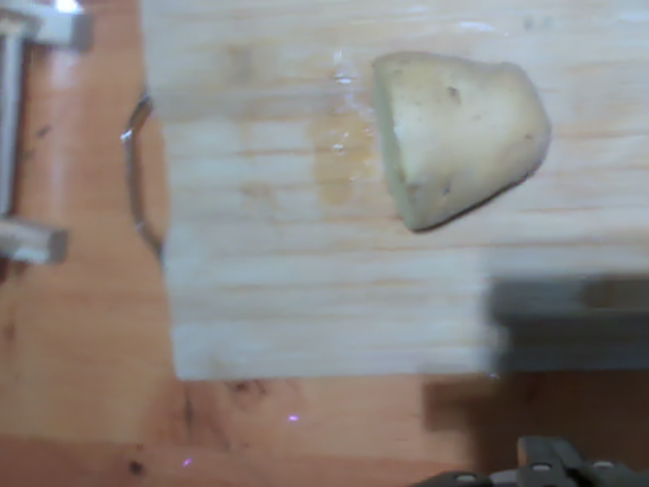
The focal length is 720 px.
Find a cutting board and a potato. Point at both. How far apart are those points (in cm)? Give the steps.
Cutting board: at (589, 275), depth ≈ 40.2 cm
Potato: at (462, 119), depth ≈ 33.6 cm
Offset in the image plane ≈ 10.3 cm
Depth offset = 40.2 − 33.6 = 6.6 cm
Straight-line distance = √(offset in the image plane² + depth offset²) = √(10.3² + 6.6²) = 12.2 cm
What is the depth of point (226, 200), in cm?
41.2
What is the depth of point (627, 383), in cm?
42.3
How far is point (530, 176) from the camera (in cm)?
39.4
